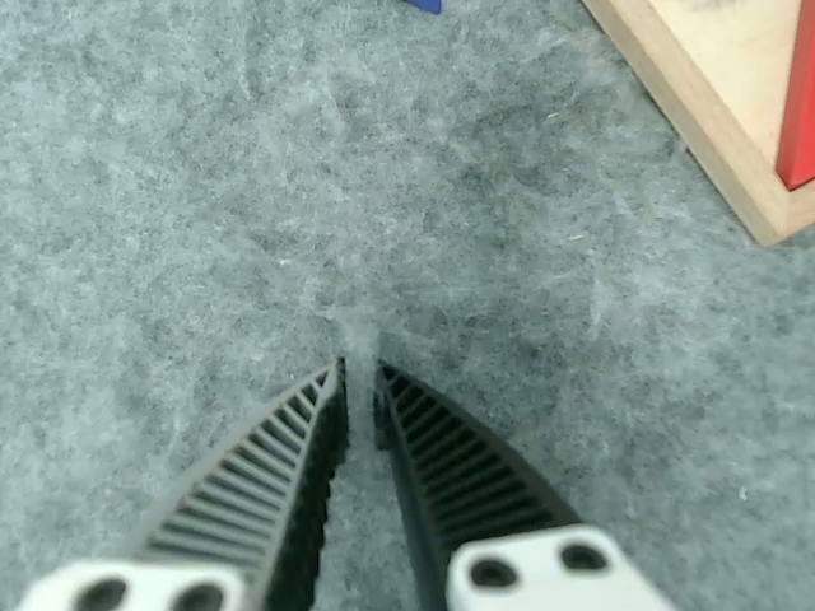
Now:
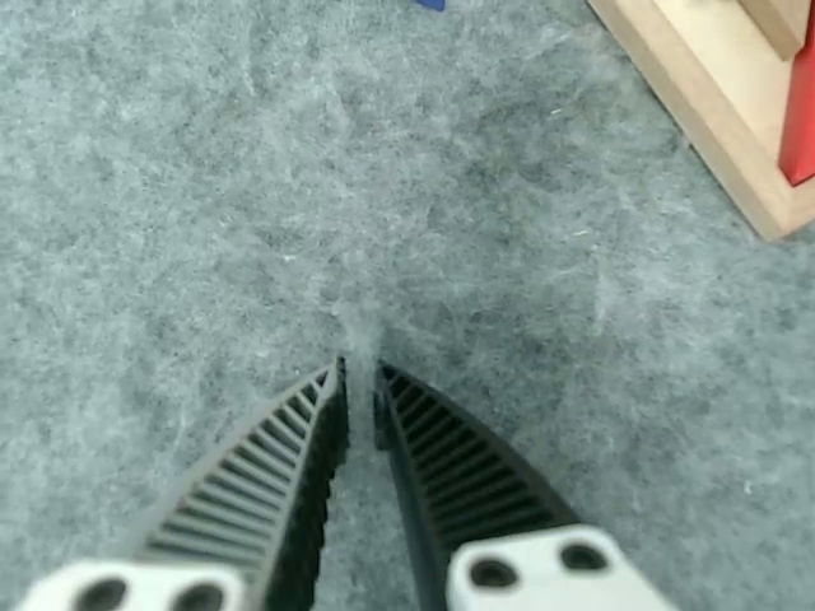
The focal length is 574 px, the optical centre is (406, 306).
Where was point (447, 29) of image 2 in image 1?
[444, 33]
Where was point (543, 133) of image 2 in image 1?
[539, 136]
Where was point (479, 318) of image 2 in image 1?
[474, 323]
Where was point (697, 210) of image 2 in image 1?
[693, 215]
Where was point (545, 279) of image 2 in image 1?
[541, 283]
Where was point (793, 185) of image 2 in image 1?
[790, 189]
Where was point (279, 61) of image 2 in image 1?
[275, 64]
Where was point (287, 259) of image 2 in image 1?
[282, 263]
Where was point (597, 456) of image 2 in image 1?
[592, 461]
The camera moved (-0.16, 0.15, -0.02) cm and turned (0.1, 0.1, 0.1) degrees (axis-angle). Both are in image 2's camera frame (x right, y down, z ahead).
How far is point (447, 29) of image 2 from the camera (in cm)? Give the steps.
In image 1: (444, 33)
Lens distortion: small
With the camera's turn undone = (444, 33) rotated by (-0.1, -0.1, -0.1) degrees = (442, 34)
Disparity in x = 442 - 447 = -5 px, too small to triangulate
Depth ≈ 17.5 cm
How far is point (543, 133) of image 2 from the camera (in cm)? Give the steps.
In image 1: (539, 136)
Lens distortion: small
With the camera's turn undone = (539, 136) rotated by (-0.1, -0.1, -0.1) degrees = (538, 137)
Disparity in x = 538 - 543 = -5 px, too small to triangulate
Depth ≈ 16.7 cm
